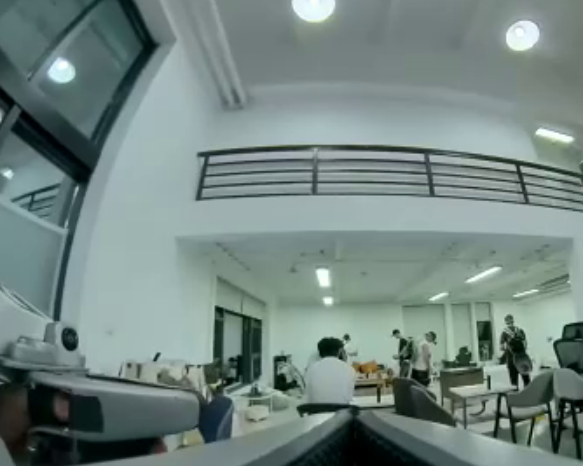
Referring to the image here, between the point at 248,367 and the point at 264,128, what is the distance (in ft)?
16.933

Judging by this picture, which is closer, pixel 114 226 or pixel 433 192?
pixel 114 226

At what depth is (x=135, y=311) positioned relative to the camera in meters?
2.507

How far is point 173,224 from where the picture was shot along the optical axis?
130.42 inches

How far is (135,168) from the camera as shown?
2634 mm

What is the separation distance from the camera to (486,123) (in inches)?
144.90

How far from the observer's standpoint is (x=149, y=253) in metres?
2.827

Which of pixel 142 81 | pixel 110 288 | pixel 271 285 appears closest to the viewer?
pixel 110 288

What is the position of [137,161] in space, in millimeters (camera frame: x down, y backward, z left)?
(-752, -2656, 1585)

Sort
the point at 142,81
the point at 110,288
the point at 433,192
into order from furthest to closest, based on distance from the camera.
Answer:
1. the point at 433,192
2. the point at 142,81
3. the point at 110,288

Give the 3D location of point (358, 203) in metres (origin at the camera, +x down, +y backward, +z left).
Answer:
(-0.371, -3.116, -0.790)

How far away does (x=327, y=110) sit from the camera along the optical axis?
4.052 meters

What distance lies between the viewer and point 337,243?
11.785 ft

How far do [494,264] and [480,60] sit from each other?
390.0 centimetres

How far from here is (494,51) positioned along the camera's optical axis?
138.95 inches

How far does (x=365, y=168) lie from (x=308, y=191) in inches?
33.56

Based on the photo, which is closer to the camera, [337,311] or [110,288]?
[110,288]

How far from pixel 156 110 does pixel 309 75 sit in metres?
2.376

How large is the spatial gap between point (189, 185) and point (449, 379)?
5522mm

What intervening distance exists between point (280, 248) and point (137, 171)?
238.6 cm

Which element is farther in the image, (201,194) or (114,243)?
(201,194)

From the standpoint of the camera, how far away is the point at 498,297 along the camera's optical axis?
5388 mm

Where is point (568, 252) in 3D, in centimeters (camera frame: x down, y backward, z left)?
(10.3, -254.1, -396.7)
